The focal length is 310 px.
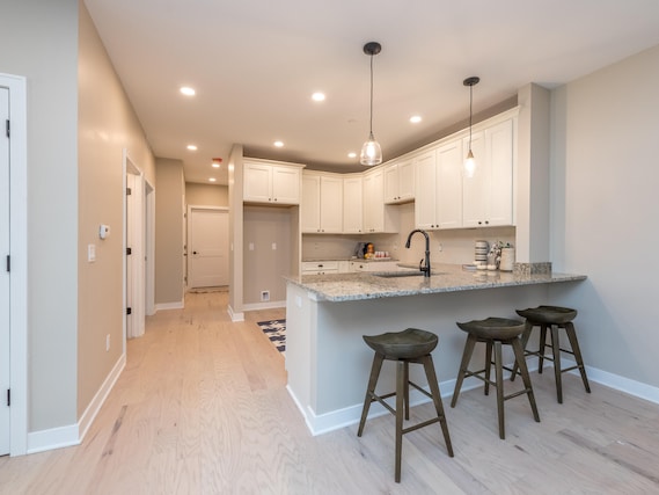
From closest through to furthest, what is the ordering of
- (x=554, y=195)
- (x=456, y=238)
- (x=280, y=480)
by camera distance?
(x=280, y=480) → (x=554, y=195) → (x=456, y=238)

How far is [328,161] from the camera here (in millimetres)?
5663

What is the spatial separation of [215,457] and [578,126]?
3.82 meters

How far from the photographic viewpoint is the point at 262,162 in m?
4.85

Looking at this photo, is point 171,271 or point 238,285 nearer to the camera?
point 238,285

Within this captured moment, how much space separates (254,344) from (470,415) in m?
2.44

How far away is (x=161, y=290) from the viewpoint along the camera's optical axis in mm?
5642

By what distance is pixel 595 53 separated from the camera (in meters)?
2.40

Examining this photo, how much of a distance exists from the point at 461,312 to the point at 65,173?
9.38ft

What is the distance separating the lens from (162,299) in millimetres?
5661

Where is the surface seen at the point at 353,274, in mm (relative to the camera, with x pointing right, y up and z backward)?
(223, -237, -2774)

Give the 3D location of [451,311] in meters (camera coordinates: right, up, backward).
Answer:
(0.98, -0.51, -2.46)

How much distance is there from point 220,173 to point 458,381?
5.98 m

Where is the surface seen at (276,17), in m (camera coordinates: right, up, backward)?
(-0.34, 1.50, -2.08)

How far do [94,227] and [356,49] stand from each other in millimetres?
2298

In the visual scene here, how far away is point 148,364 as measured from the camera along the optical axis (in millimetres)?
3173

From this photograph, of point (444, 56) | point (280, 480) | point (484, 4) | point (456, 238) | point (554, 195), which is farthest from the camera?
point (456, 238)

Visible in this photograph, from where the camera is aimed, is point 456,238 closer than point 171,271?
Yes

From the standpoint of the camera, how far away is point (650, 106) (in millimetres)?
2305

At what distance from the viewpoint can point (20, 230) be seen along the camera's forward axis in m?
1.82

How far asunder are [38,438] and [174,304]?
3.99 m

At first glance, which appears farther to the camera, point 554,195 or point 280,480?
point 554,195

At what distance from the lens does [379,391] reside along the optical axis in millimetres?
2201
